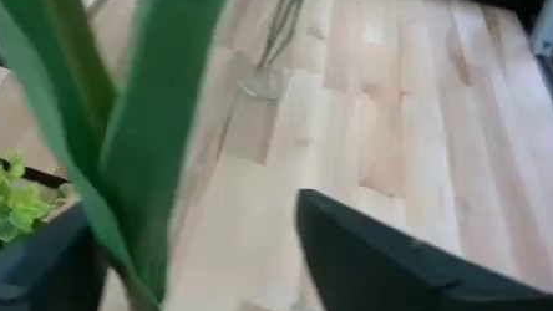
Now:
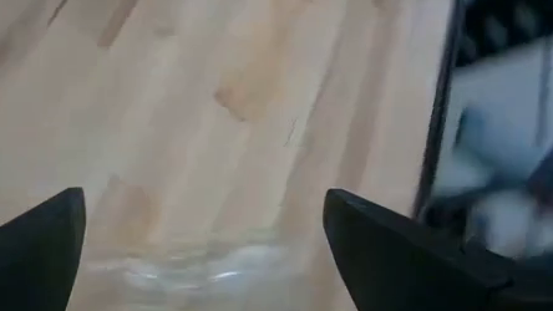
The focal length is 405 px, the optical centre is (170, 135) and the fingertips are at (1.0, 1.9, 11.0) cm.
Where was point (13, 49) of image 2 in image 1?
[199, 179]
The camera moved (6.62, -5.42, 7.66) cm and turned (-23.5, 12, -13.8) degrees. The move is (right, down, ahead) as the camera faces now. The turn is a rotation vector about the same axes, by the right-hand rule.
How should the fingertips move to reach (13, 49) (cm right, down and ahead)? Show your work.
Same point in image 1: (199, 179)
Lens distortion: small
Corrected for the turn = (199, 179) rotated by (23.5, -12, 13.8) degrees = (122, 5)
Shift in x = 122 - 13 = 109 px
Pixels from centre = 122 - 170 = -48 px
Depth = (focal length * move right - pixels from centre * move ahead) / shift = (405 * 6.62 - (-48) * 7.66) / 109 = (2681.1 - (-367.68)) / 109 = 3048.78 / 109 = 28.0 cm
Right of the camera ~ -11.0 cm
Down from the camera ~ -6.0 cm
Offset = (right, down, depth) - fingertips = (-11.0, -6.0, 28.0) - (1.0, 1.9, 11.0) = (-12.0, -7.9, 17.0) cm
Between the fingers? no
